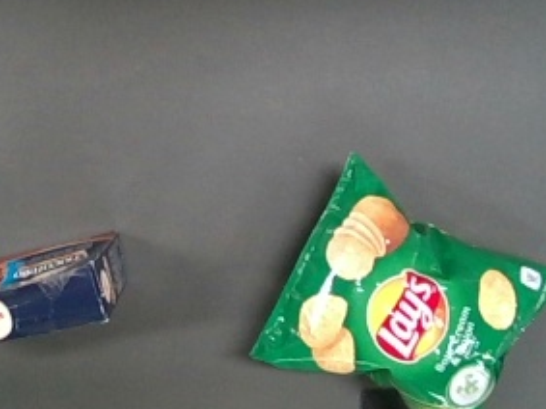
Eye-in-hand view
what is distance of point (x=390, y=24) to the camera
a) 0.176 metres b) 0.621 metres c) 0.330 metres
b
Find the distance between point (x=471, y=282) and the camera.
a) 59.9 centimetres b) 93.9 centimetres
a
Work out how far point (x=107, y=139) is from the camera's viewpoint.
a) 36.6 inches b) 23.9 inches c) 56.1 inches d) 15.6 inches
b
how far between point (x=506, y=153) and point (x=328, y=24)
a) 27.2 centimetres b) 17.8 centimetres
b
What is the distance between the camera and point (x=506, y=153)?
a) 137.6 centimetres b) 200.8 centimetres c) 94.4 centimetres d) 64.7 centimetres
d
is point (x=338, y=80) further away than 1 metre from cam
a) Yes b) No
b
